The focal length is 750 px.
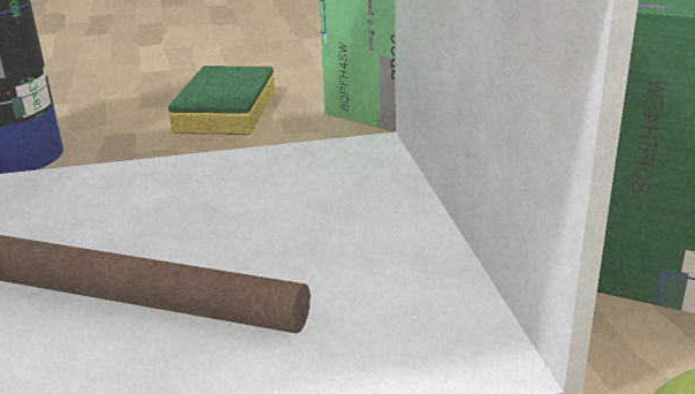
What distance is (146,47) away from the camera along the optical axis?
2.811 feet

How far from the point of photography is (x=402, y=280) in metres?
0.418

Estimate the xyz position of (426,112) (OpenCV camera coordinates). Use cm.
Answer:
(5.4, -5.7, 50.4)

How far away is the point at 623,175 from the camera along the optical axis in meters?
0.379

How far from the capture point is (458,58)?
423 millimetres

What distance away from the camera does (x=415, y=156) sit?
21.50 inches

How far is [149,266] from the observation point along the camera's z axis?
0.393 metres

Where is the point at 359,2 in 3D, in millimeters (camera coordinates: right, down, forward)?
(10, -154, 591)

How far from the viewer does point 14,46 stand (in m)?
0.539

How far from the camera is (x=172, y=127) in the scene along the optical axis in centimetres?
63.1

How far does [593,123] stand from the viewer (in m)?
0.277

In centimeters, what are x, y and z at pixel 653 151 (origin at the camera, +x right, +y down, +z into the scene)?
(15.3, -2.3, 36.6)
